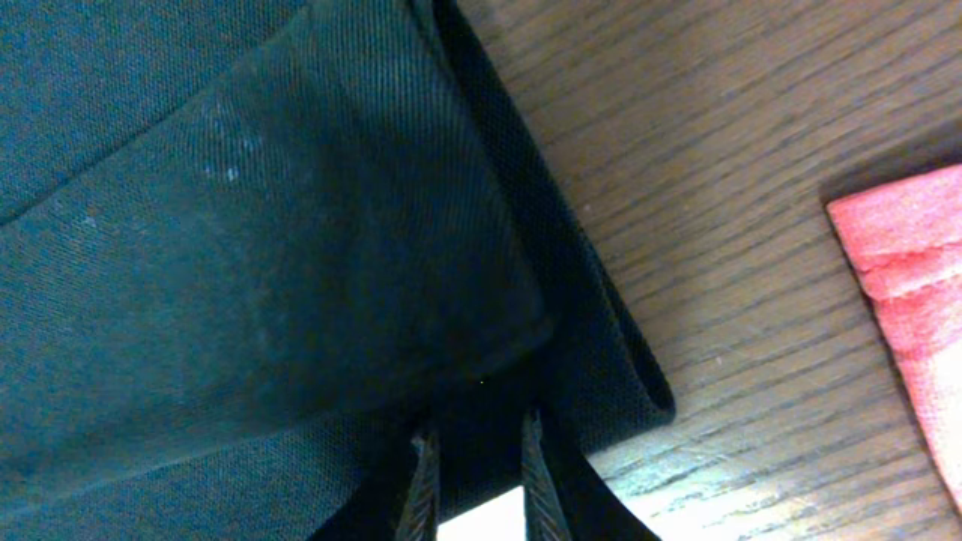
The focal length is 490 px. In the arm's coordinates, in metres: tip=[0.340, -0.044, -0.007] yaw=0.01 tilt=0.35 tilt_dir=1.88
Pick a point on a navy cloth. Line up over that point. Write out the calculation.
Navy cloth: at (302, 269)
Spot straight below the gripper: (478, 434)
Offset right in the image ≈ -0.037 m
Offset up in the image ≈ 0.033 m
Image right, in the arm's axes = (cos(yaw), sin(yaw)) = (cos(0.01), sin(0.01)) = (1.000, 0.010)
Image up, in the arm's axes = (-sin(yaw), cos(yaw)) = (-0.010, 1.000)
Move = offset right · image right + offset up · image up = -0.037 · (1.000, 0.010) + 0.033 · (-0.010, 1.000) = (-0.037, 0.033) m
Goal = tip + move = (0.340, -0.044) + (-0.037, 0.033) = (0.303, -0.011) m
Distance to move = √((-0.037)² + 0.033²) = 0.050 m
Lined up before the move (within 0.02 m)? 0.050 ≥ 0.02, so no
